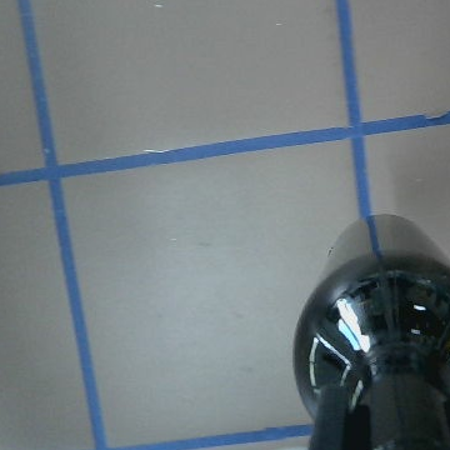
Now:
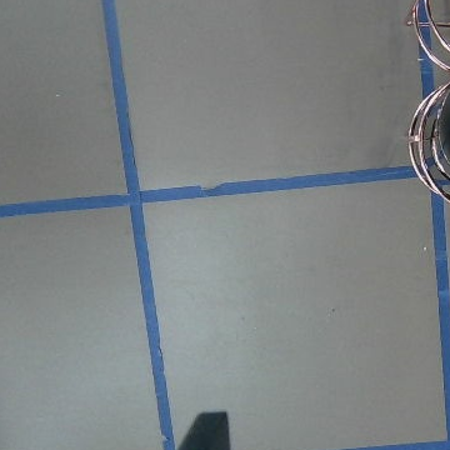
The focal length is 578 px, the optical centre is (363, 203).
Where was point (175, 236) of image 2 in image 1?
[398, 169]
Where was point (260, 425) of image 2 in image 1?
out of view
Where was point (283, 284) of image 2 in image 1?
out of view
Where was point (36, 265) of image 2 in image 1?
[254, 204]
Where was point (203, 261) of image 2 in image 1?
[426, 195]
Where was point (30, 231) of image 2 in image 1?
[248, 169]
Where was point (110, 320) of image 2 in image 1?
[329, 260]
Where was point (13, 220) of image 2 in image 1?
[230, 158]
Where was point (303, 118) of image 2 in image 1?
out of view
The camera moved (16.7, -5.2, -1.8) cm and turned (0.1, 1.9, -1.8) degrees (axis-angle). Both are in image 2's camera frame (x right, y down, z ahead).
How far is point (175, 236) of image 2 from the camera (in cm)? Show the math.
Match in image 1: (398, 169)
Lens distortion: small
Without the rotation = (398, 169) rotated by (-0.1, -1.9, 1.8) degrees = (380, 171)
Parallax in x = 380 − 175 = 205 px
Pixels from centre = 380 − 363 = 17 px
Depth = (focal length × move right − pixels from centre × move ahead) / parallax = (578 × 16.7 − 17 × (-1.8)) / 205 = (9652.6 − (-30.6)) / 205 = 9683.2 / 205 = 47.2 cm
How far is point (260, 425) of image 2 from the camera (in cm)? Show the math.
Match in image 1: out of view, so can't triangulate
Depth by eye ≈ 49.6 cm
